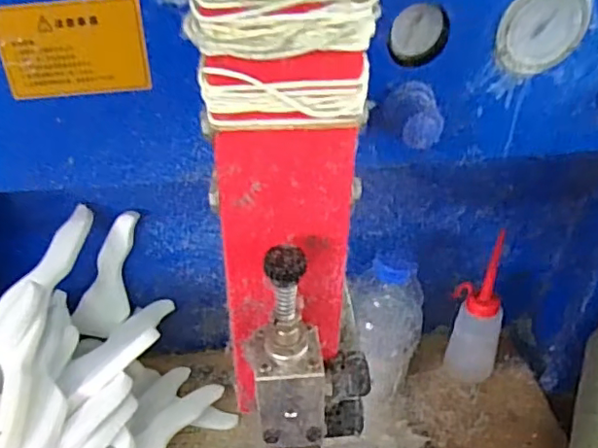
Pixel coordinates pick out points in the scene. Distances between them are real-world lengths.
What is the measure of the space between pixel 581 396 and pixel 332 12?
45.7cm

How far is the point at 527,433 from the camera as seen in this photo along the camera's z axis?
2.009 ft

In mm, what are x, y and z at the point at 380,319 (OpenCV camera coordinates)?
(80, 100, 592)

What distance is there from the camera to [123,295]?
0.623 m

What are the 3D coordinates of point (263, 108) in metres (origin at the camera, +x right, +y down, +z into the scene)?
(-0.016, -0.043, 0.232)

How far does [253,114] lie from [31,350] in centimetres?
38.0

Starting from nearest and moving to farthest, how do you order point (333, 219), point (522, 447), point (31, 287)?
point (333, 219), point (31, 287), point (522, 447)

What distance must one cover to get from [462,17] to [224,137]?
25.1 cm

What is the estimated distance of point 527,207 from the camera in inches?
25.84

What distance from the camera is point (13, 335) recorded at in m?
0.491

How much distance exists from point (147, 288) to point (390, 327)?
10.99 inches

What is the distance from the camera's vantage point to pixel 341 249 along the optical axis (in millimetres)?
278

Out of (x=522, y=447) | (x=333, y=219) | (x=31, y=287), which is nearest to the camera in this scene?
(x=333, y=219)

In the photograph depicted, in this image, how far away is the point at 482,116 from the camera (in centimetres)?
46.7

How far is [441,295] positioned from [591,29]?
0.332 metres

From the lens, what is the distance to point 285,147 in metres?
0.243

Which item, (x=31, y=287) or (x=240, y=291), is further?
(x=31, y=287)

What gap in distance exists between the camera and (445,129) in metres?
0.466

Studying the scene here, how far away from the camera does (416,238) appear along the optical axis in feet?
2.139

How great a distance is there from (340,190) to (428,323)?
1.585ft

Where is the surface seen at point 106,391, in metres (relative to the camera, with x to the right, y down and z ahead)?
(-0.173, 0.150, 0.476)

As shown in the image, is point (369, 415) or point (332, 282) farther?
point (369, 415)
